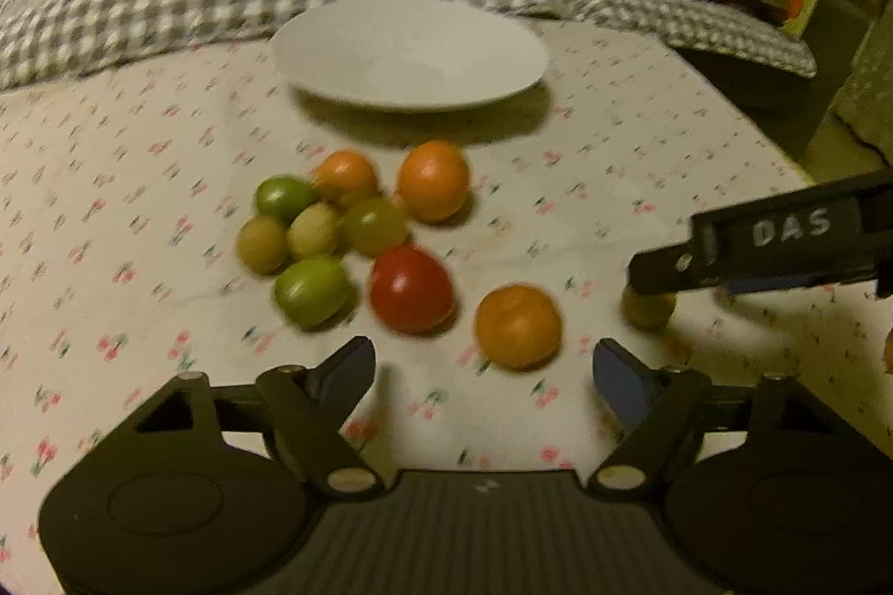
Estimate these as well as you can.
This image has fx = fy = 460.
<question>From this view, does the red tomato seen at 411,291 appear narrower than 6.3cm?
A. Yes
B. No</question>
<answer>A</answer>
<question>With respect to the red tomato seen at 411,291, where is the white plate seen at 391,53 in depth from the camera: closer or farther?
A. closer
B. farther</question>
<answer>B</answer>
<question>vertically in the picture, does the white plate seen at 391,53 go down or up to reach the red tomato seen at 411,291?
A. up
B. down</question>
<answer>B</answer>
